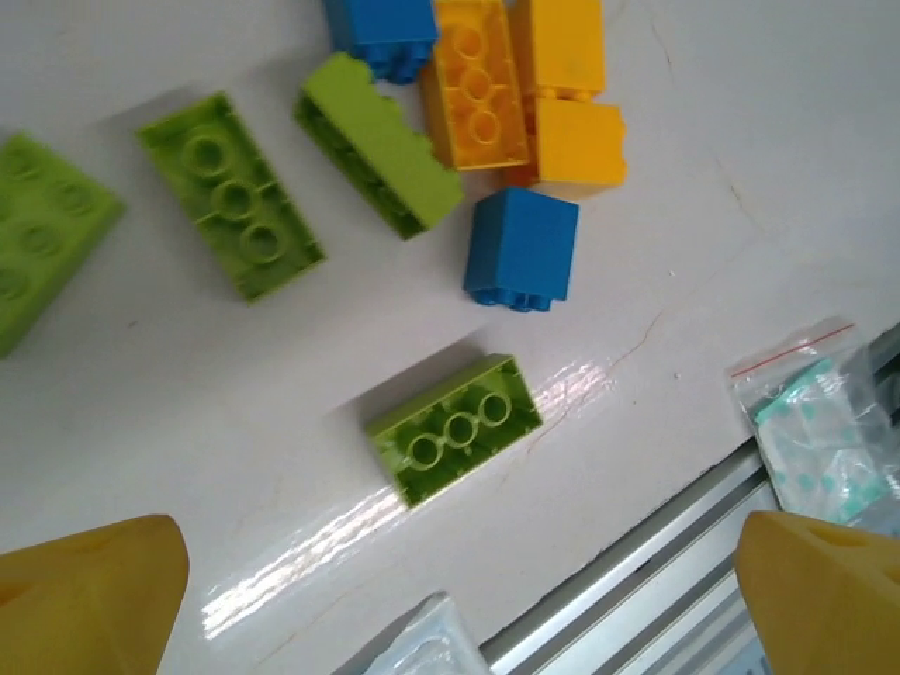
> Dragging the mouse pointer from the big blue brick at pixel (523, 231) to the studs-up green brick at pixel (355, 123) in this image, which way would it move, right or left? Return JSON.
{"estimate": "left"}
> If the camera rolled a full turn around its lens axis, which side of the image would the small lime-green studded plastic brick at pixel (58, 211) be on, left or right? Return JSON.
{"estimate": "left"}
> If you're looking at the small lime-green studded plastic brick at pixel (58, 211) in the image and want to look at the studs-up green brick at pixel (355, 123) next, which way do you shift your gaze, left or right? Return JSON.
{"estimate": "right"}
